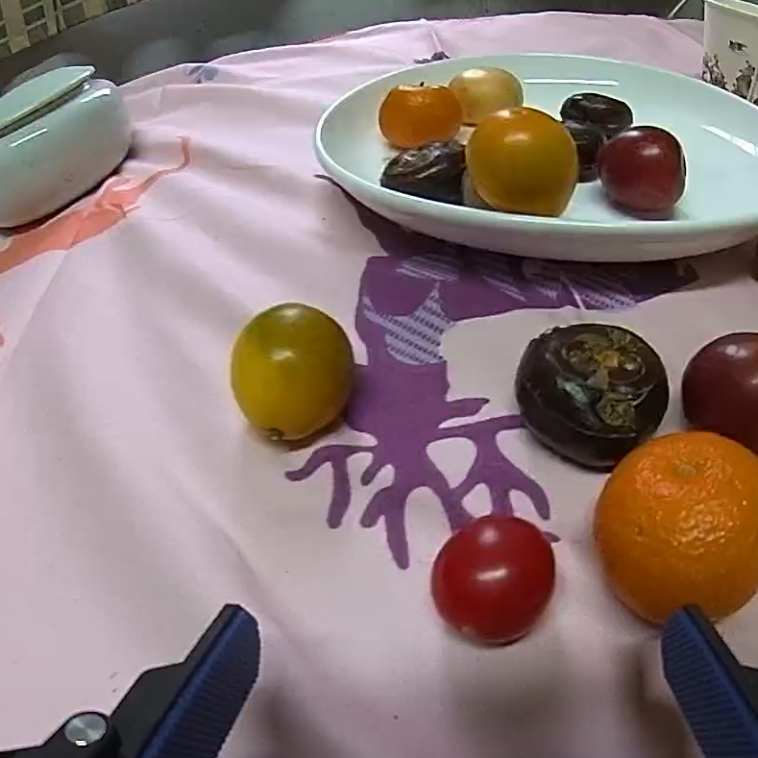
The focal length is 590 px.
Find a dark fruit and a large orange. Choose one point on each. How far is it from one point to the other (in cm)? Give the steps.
Dark fruit: pixel (594, 393), depth: about 15.4 cm
Large orange: pixel (690, 514), depth: about 11.9 cm
Difference in the image plane: about 3.2 cm
Depth difference = 15.4 - 11.9 = 3.5 cm
Total distance = sqrt(difference in the image plane^2 + depth difference^2) = sqrt(3.2^2 + 3.5^2) = 4.7 cm
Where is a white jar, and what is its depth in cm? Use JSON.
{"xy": [61, 129], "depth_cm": 27.9}
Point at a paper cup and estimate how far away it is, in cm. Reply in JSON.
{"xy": [748, 37], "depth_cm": 28.8}
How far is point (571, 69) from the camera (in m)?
0.336
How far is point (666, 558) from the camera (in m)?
0.120
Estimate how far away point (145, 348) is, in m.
0.209
